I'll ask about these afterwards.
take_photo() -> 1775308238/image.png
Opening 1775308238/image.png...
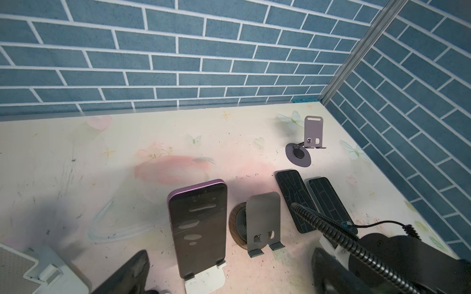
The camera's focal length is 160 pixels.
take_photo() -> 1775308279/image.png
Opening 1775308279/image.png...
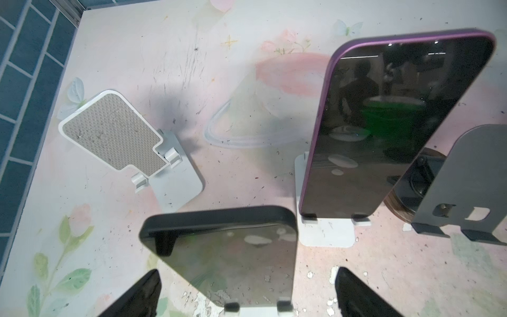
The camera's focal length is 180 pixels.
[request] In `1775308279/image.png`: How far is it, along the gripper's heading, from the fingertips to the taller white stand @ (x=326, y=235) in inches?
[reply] Looks like 3.7 inches.
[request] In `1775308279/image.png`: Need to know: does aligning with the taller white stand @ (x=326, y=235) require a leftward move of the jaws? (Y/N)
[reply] N
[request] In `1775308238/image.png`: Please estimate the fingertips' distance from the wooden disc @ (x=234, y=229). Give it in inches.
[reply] approx 9.8 inches
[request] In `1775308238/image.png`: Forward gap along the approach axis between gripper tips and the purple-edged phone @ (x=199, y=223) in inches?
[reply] Close to 3.4 inches.
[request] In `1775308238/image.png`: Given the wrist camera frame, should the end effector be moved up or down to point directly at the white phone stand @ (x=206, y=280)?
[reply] Nudge it down.
